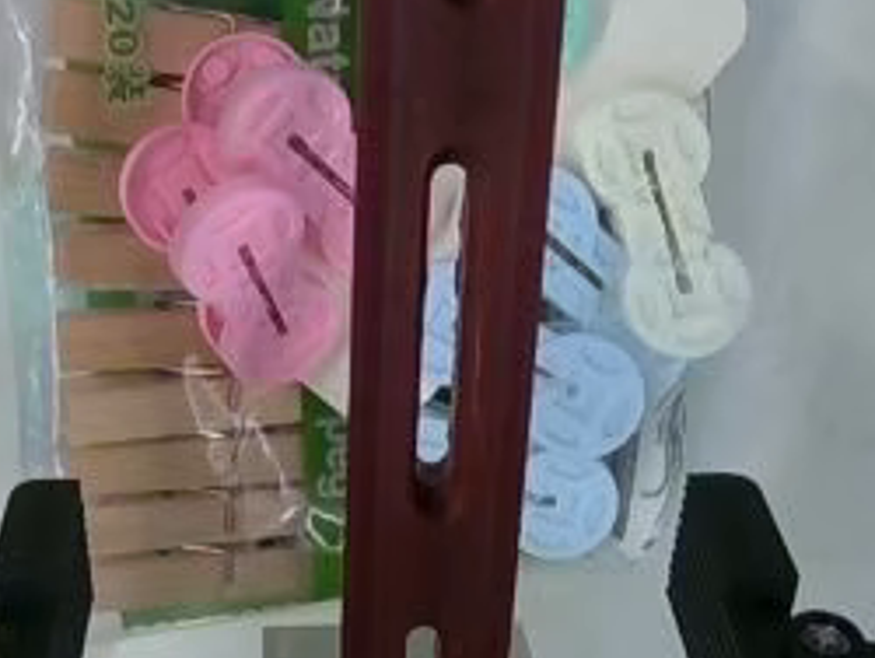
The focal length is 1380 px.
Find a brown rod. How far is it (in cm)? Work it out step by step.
Position in the image: (460, 47)
Endpoints: (358, 169), (543, 177)
Size in pixels = √((543 − 358)² + (177 − 169)²) = 185 px
Actual size ≈ 1.9 cm
Depth = focal length × actual size ÷ size in pixels = 1380 × 1.9 ÷ 185 = 14.2 cm
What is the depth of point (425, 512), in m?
0.16
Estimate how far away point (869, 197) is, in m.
0.31
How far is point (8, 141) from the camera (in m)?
0.30
